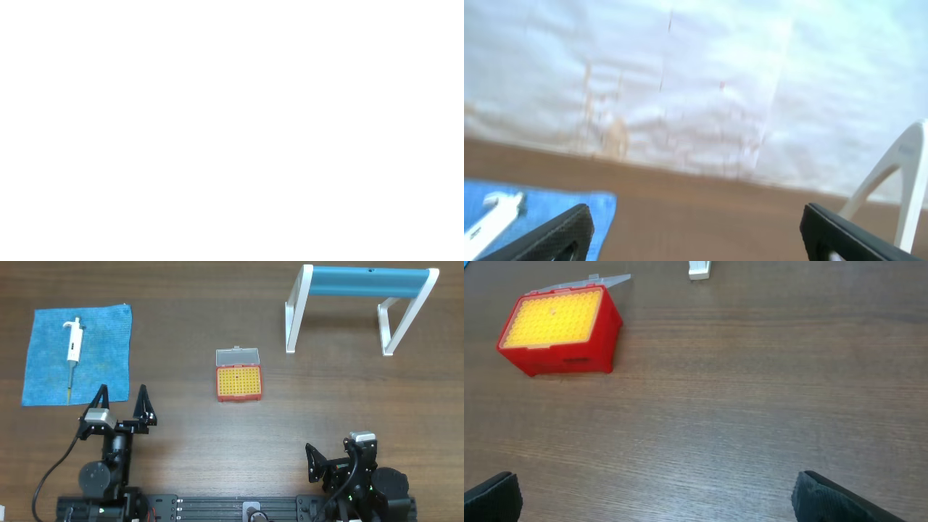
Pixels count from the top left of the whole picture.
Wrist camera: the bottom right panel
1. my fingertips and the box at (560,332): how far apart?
approx. 26.2 cm
